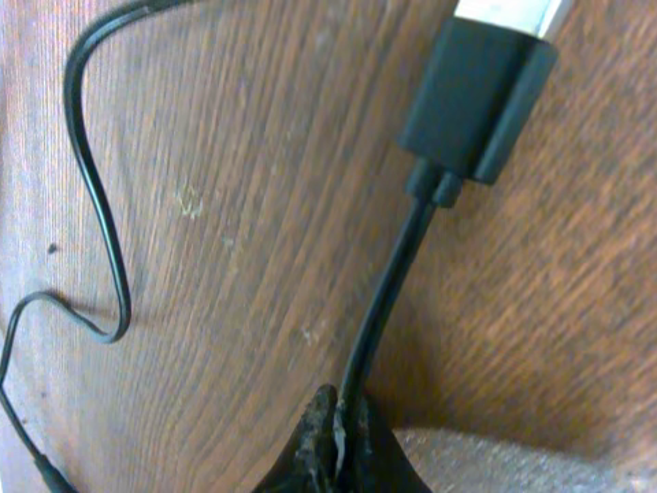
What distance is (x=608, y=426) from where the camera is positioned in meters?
0.06

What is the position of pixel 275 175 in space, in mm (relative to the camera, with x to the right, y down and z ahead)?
(-11, -15, 95)

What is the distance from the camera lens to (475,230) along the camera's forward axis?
0.07 metres

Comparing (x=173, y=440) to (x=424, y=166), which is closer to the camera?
(x=424, y=166)

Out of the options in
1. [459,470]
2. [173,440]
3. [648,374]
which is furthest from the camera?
[173,440]

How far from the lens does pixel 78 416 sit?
230 millimetres

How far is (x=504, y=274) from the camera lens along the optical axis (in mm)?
69

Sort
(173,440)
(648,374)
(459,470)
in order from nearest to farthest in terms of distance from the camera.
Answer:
(648,374)
(459,470)
(173,440)

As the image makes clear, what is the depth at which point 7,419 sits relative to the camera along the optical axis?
34.7cm

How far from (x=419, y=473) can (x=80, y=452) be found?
231 millimetres

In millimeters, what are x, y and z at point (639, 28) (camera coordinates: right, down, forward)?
(37, -26, 50)

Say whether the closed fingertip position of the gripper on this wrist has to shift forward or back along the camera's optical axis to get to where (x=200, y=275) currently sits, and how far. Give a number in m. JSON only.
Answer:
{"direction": "forward", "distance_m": 0.029}

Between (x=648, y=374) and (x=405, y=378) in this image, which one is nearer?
(x=648, y=374)

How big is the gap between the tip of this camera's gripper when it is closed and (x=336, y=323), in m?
0.02

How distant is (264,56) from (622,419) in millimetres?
87

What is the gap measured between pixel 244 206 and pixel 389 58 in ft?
0.16

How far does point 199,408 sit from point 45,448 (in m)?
0.22

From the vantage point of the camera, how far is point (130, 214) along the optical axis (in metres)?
0.14

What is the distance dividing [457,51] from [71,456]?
0.30 m

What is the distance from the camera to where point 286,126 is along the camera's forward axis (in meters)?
0.09

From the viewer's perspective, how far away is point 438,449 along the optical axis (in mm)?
86

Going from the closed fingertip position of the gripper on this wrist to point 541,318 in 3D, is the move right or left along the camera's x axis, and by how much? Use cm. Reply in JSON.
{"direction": "right", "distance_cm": 2.8}

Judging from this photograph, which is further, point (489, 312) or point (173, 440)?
point (173, 440)

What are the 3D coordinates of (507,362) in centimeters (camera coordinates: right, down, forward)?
(3.0, 1.9, 7.2)

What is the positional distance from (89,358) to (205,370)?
9.1 cm

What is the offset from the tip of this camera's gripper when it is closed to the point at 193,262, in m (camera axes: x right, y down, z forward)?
(-0.041, -0.030, 0.029)

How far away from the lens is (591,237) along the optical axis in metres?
0.06
